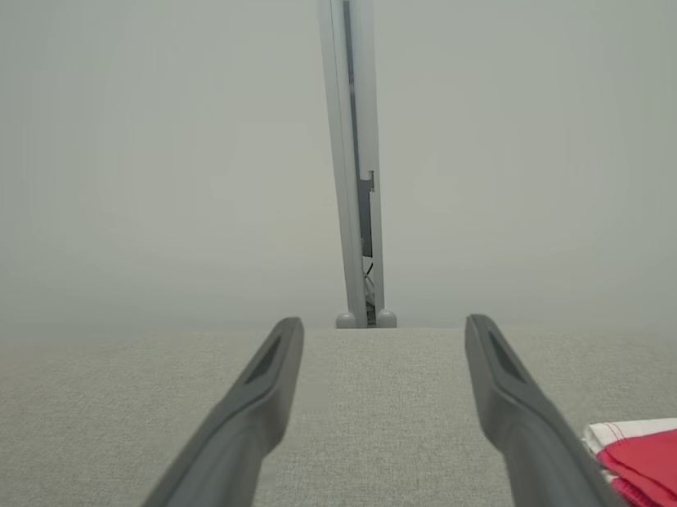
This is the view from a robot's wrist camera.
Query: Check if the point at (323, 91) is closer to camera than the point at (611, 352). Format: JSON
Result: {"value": false}
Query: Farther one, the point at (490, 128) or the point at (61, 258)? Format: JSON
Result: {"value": "point at (61, 258)"}
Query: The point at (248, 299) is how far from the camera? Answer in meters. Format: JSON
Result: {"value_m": 0.78}
